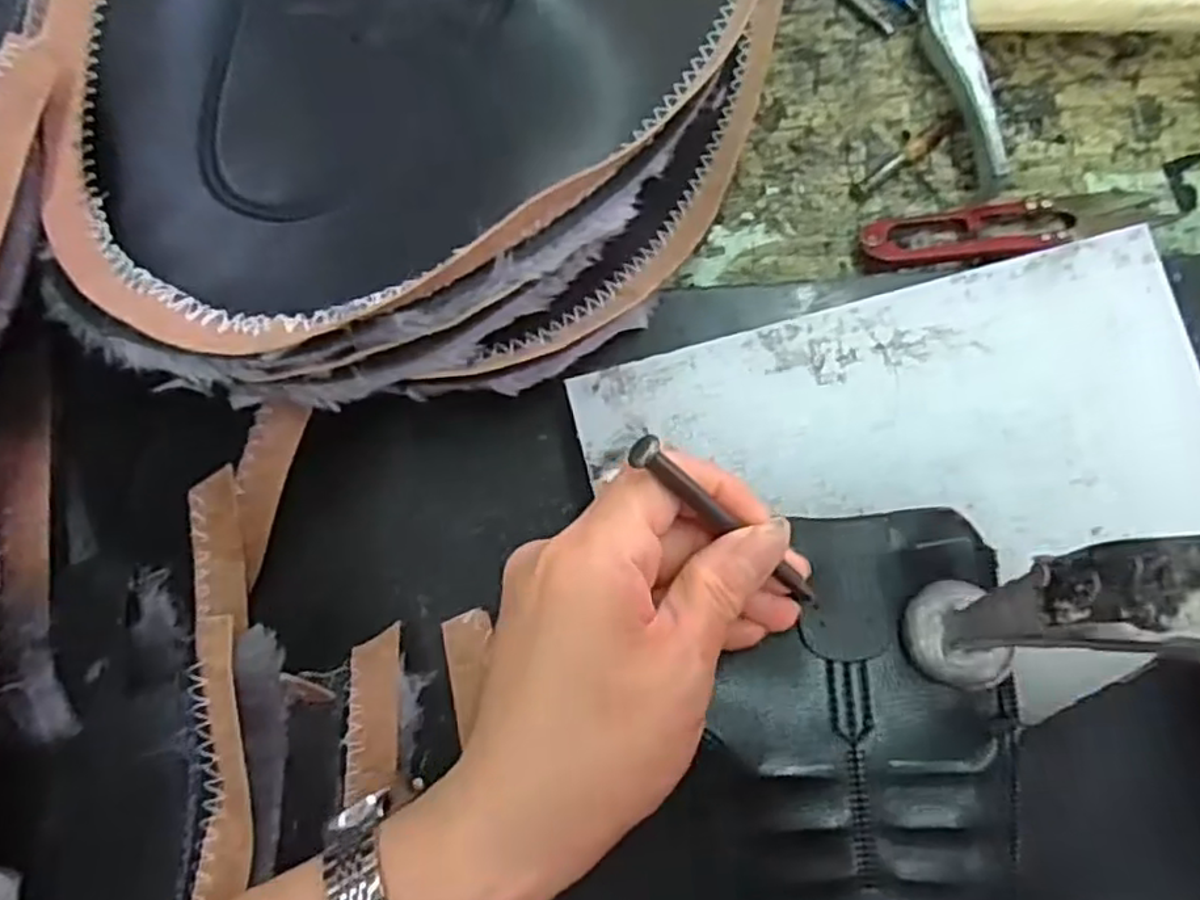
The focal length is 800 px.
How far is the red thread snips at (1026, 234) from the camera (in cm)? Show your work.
Opposite edges: (856, 254), (1159, 205)
Physical size ~ 12.1 cm
Apparent size = sqrt((1159 - 856)**2 + (254 - 205)**2) = 307 px
Depth = focal length * physical size / apparent size = 800 * 12.1 / 307 = 31.5 cm
